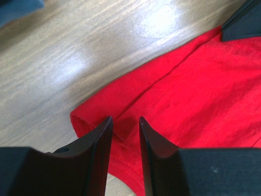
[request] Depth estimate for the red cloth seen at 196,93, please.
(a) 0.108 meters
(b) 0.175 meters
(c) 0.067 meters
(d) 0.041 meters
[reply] b
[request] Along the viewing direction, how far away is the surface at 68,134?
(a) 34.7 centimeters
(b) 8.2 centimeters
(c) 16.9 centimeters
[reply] c
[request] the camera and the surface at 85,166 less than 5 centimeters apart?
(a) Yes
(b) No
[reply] b
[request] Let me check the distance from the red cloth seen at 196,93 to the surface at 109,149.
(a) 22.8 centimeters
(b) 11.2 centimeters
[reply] b
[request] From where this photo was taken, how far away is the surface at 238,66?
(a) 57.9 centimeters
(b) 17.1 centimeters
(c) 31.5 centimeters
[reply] b
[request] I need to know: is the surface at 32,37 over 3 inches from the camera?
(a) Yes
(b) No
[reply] a
